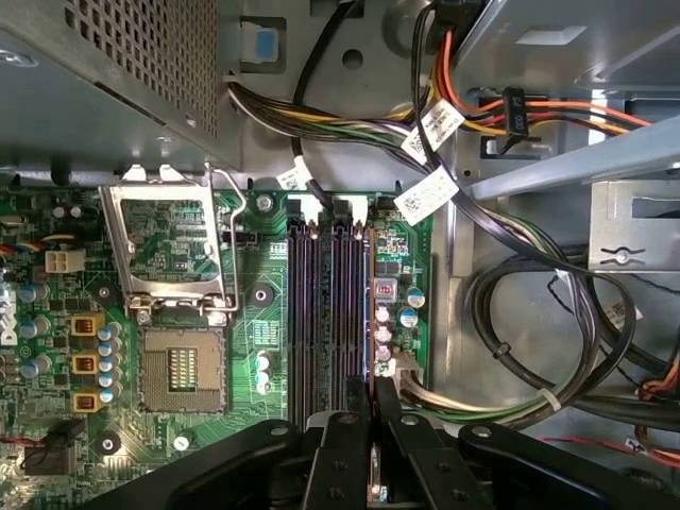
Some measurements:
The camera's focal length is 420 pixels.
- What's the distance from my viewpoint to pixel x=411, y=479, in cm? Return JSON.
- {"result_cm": 8.7}
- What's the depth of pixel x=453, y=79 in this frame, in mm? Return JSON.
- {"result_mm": 177}
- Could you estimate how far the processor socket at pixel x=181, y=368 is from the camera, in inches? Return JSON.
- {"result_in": 7.9}
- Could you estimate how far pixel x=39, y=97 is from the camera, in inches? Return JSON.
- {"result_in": 3.5}
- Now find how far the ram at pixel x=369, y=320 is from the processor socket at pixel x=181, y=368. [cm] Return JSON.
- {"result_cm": 9.4}
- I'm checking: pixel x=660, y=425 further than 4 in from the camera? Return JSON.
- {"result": true}
